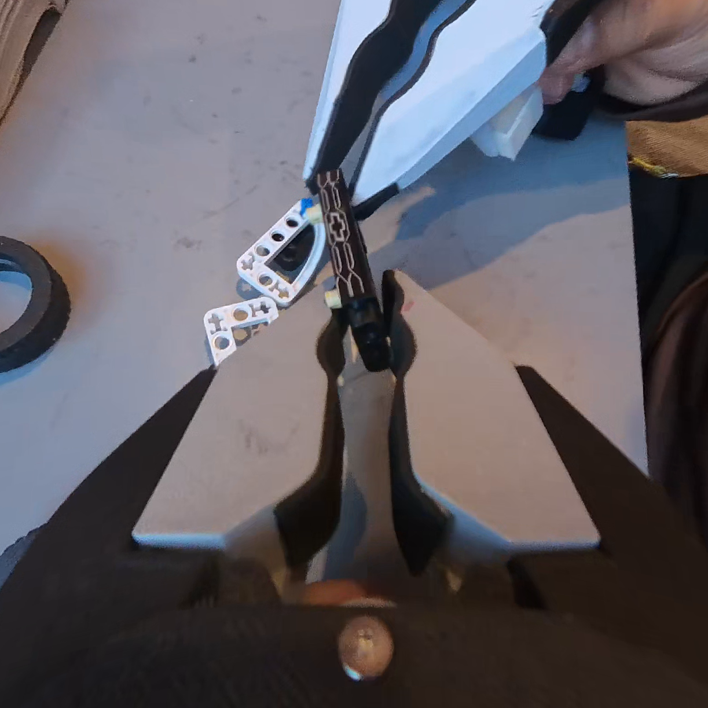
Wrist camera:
Can you tell how far the surface at <505, 659> is from the camera (cm)?
5.1
Can you tell how far the surface at <121, 293> is from the camera (cm)?
16.3
Can you tell how far the surface at <226, 607> is from the camera (cm)?
5.8
Can you tell how far the surface at <560, 251> is from the camera (cm)?
19.9
